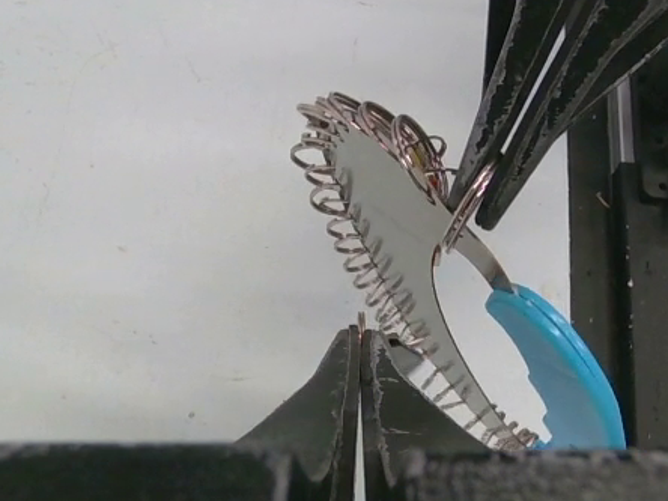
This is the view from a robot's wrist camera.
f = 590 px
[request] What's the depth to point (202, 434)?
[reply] The depth is 382 mm.
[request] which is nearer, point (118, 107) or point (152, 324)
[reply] Should be point (152, 324).
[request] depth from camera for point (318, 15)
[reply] Point (318, 15) sits about 515 mm away.
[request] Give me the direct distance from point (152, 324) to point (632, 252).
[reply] About 345 mm apart.
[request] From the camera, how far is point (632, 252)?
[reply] Estimated at 412 mm.
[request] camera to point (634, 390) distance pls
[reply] 375 mm from the camera.
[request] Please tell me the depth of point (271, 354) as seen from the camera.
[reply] Estimated at 400 mm.
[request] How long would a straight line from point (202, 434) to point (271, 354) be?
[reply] That's roughly 68 mm.
